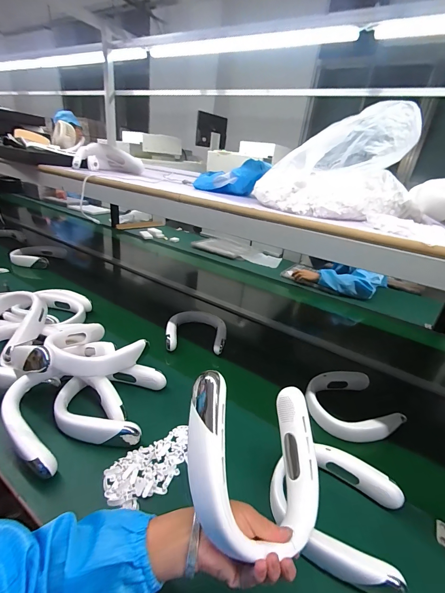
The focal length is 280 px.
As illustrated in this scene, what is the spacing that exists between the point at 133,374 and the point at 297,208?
1.719 feet

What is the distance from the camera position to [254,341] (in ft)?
6.630

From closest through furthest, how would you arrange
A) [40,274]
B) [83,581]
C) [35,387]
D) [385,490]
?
[83,581]
[385,490]
[35,387]
[40,274]

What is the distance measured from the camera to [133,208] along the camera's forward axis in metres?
2.217

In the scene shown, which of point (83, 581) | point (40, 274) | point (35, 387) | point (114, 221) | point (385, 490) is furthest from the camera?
point (114, 221)

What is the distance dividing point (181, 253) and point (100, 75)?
1.106 metres

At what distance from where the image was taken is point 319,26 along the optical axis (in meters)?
1.209

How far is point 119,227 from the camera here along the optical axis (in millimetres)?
2001

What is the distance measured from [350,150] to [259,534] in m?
0.716

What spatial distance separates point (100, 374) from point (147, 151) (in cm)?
220.3

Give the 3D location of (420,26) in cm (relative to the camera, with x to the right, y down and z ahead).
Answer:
(75.7, -103.3, 108.8)

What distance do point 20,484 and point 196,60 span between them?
1.851m

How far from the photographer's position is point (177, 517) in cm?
34.4

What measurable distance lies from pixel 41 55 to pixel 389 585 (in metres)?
2.644

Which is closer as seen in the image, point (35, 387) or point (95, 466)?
point (95, 466)

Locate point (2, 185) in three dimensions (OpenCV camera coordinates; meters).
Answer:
(-1.665, -0.841, 2.151)

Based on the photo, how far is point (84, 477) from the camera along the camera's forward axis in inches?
19.83

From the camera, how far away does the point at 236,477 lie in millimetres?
559

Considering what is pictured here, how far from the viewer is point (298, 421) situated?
44.0cm

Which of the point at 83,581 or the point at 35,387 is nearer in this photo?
the point at 83,581

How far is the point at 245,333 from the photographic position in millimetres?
2109

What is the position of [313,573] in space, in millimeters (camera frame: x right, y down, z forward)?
(146, 446, 456)

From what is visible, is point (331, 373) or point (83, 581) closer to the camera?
point (83, 581)
